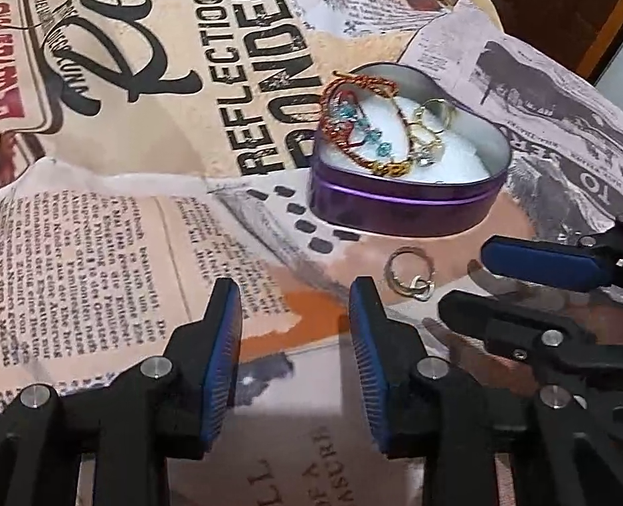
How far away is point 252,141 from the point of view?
213 mm

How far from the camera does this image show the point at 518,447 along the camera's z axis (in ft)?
0.23

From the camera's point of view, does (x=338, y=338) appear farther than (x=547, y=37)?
No

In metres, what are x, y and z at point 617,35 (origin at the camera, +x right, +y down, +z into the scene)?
(0.914, -0.585, 0.826)

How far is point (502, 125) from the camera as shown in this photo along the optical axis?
24.5 cm

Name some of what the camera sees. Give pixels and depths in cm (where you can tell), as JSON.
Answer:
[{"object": "loose silver ring", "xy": [408, 273]}, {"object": "purple heart-shaped tin", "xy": [397, 211], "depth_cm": 17.8}, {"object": "printed bedspread", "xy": [96, 225], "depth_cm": 13.6}]

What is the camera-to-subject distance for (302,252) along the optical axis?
0.18 meters

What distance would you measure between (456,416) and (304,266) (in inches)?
4.39

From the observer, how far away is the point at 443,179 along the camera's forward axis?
18.7cm

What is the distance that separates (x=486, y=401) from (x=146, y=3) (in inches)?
12.12

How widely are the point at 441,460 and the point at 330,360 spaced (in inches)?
2.98

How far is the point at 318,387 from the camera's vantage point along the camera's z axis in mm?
127

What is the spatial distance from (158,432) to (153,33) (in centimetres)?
25.4

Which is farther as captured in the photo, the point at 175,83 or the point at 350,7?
the point at 350,7

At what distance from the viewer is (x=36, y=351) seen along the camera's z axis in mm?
107

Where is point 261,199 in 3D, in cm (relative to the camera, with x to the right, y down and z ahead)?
(-2.4, -2.5, 19.5)

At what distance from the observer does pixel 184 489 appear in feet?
0.34

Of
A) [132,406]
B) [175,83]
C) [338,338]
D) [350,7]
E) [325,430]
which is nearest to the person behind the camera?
[132,406]
